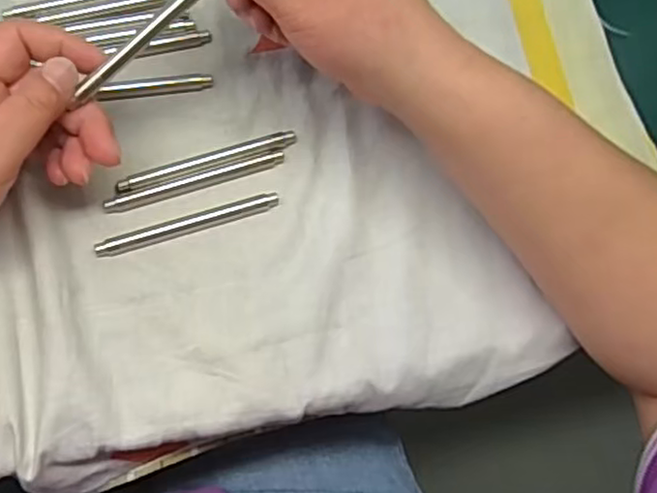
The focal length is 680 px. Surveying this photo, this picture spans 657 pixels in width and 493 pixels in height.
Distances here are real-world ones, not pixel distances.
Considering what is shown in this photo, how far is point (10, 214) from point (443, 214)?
21.9 cm

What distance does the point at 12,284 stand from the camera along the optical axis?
0.305 meters

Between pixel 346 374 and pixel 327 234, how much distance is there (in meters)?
0.067

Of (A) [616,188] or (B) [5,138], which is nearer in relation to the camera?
(B) [5,138]

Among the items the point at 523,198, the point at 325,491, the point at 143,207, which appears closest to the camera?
the point at 523,198

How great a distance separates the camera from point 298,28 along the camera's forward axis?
27.6cm

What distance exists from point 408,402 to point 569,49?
0.212 m

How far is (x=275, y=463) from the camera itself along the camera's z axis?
483 millimetres

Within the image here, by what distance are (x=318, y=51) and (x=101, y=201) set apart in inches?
5.18

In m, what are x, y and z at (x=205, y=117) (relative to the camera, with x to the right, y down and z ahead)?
(-0.065, -0.067, 0.346)

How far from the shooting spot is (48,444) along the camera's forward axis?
0.295 meters

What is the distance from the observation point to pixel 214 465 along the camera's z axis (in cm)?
50.2

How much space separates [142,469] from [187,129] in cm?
18.1

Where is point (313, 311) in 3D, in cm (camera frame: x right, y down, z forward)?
(-0.9, 3.1, 33.4)

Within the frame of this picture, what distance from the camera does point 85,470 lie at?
326 millimetres

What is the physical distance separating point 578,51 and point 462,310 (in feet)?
0.533

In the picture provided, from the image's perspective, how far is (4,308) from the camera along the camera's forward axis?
0.300 meters

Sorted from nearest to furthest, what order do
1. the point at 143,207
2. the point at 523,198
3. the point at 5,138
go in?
the point at 5,138, the point at 523,198, the point at 143,207

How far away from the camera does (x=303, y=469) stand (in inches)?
18.93

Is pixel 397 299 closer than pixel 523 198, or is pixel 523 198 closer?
pixel 523 198

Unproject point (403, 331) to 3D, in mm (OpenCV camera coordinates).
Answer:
(33, 40, 346)

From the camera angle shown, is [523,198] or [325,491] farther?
[325,491]

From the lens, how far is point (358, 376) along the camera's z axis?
335mm
